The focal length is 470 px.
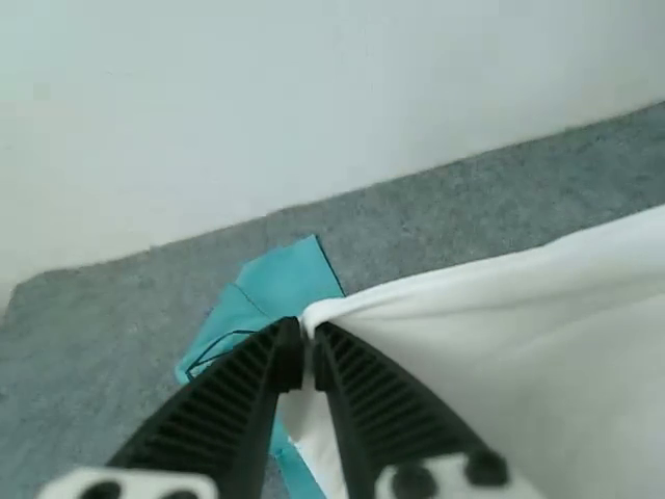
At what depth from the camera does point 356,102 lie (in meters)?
0.457

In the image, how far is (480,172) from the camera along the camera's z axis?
420 millimetres

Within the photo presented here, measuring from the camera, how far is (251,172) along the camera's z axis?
0.489 metres

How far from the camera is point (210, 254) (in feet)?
1.475

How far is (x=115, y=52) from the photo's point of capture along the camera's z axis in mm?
399

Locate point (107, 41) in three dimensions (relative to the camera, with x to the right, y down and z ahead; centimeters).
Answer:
(-17.7, -16.8, 39.1)

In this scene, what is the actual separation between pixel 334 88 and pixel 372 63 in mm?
42

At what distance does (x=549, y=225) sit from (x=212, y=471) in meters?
0.369

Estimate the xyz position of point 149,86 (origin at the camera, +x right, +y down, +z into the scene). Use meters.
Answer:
(-0.156, -0.143, 0.427)

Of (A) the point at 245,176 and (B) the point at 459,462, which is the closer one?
(B) the point at 459,462

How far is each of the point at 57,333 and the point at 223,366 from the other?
419mm

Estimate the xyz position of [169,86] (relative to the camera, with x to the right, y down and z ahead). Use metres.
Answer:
(-0.138, -0.143, 0.429)

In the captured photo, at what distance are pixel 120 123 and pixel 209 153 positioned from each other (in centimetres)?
8.6

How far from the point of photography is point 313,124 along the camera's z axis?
1.521ft

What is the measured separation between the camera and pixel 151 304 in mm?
439

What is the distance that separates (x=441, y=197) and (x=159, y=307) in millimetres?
272

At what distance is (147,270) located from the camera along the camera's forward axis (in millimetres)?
460

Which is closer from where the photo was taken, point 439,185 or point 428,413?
point 428,413

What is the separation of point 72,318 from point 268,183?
23.2 centimetres

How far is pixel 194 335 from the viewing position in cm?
40.8

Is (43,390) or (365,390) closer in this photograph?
(365,390)
